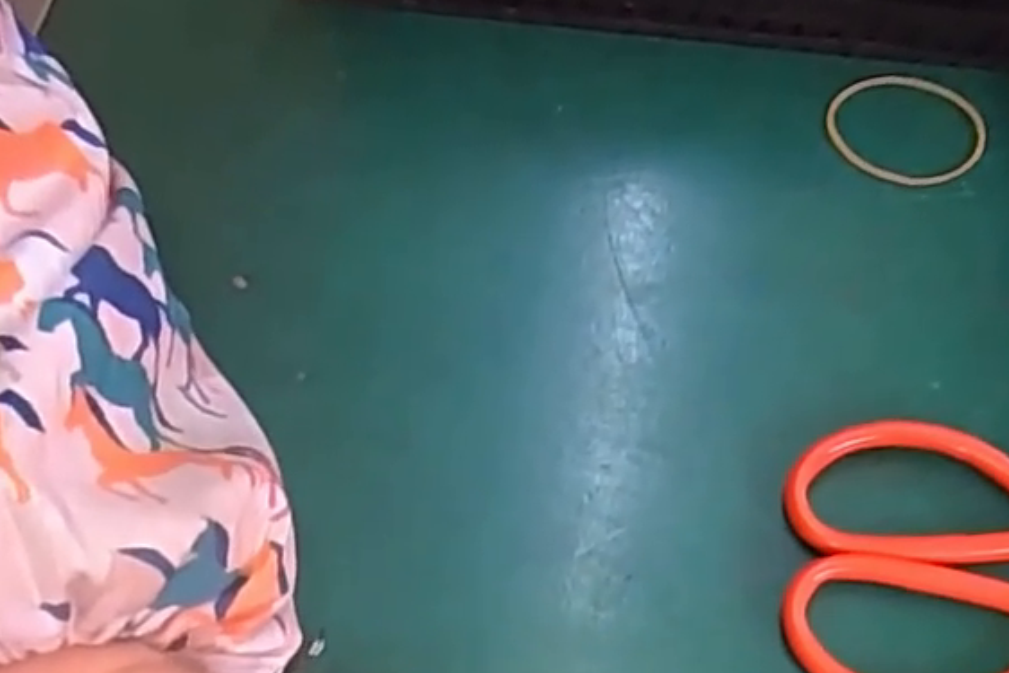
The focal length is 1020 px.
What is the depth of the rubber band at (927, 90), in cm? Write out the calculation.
Opposite edges: (824, 130), (987, 131)
Actual span ≈ 5.3 cm
Span in the image = √((987 - 824)² + (131 - 130)²) = 163 px
Depth = focal length · actual span / span in the image = 1020 · 5.3 / 163 = 33.2 cm
